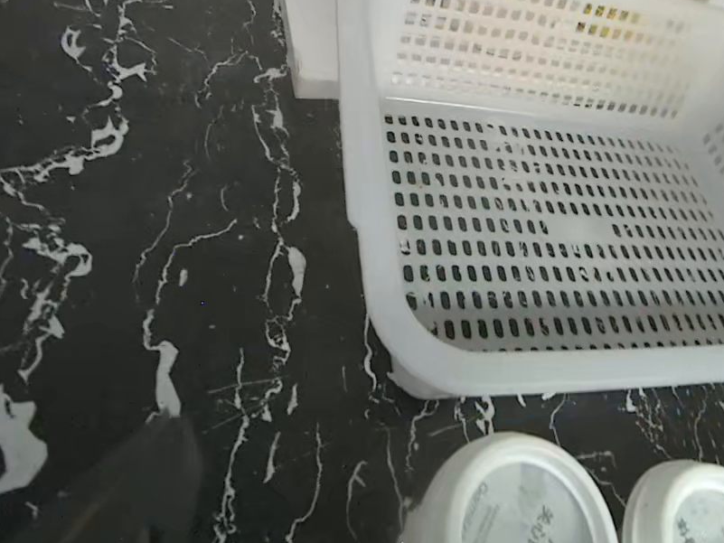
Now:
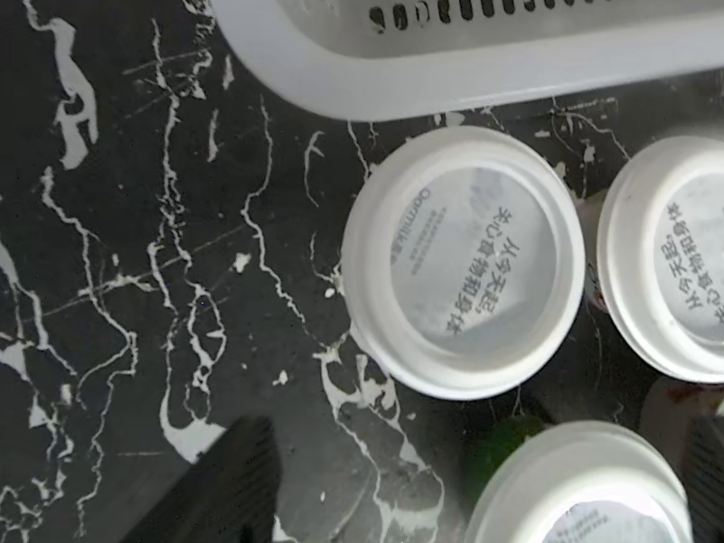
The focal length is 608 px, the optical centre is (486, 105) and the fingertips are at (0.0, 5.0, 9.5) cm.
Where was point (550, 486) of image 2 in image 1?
out of view
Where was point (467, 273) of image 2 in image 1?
out of view
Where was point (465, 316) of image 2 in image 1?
out of view
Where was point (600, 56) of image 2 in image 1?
[617, 365]
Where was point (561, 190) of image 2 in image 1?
[595, 490]
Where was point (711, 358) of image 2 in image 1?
out of view
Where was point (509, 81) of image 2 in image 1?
[555, 378]
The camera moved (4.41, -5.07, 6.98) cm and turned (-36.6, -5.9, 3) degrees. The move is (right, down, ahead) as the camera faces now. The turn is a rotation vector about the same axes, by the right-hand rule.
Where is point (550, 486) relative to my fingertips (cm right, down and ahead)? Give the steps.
Same point in image 1: out of view, so can't triangulate
Depth ≈ 16.9 cm
Right of the camera ≈ 1.8 cm
Down from the camera ≈ 9.9 cm
From the fingertips = (right, down, depth) − fingertips = (1.8, 9.9, 16.9) − (0.0, 5.0, 9.5) = (1.8, 4.9, 7.4) cm
Between the fingers? no
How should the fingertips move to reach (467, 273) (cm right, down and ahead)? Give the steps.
Same point in image 1: out of view, so can't triangulate
Depth ≈ 17.8 cm
Right of the camera ≈ -0.6 cm
Down from the camera ≈ 4.6 cm
From the fingertips = (right, down, depth) − fingertips = (-0.6, 4.6, 17.8) − (0.0, 5.0, 9.5) = (-0.6, -0.4, 8.3) cm
Between the fingers? no
